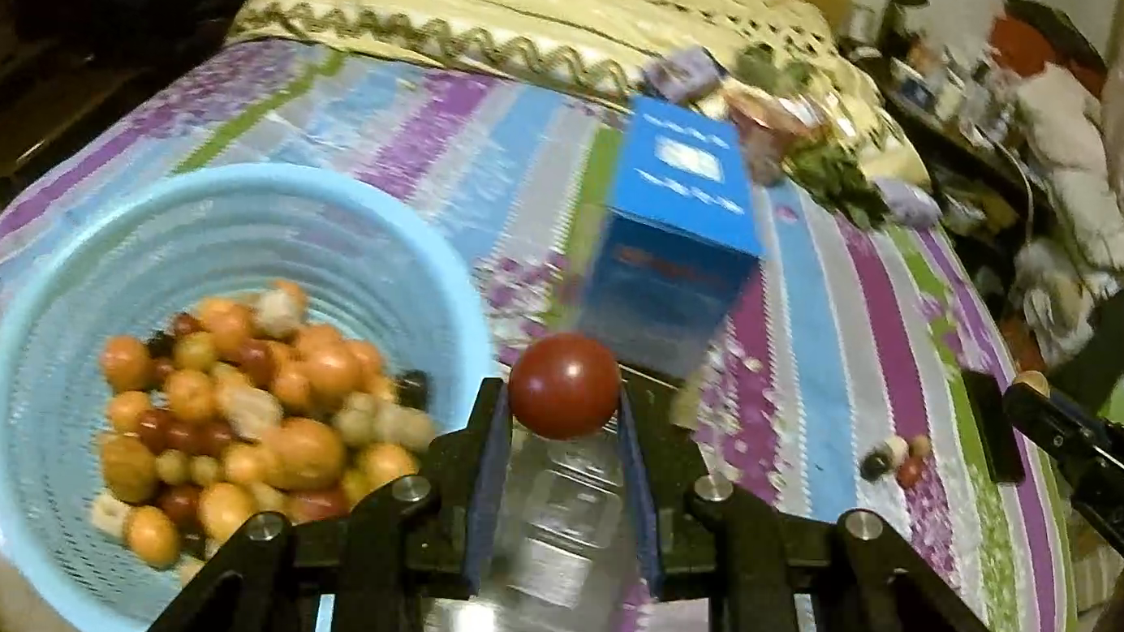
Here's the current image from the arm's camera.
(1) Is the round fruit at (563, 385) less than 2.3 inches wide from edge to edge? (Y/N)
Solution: Y
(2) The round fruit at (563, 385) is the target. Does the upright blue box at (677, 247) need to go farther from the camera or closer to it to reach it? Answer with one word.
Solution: closer
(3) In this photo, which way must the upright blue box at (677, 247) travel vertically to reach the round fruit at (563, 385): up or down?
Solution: down
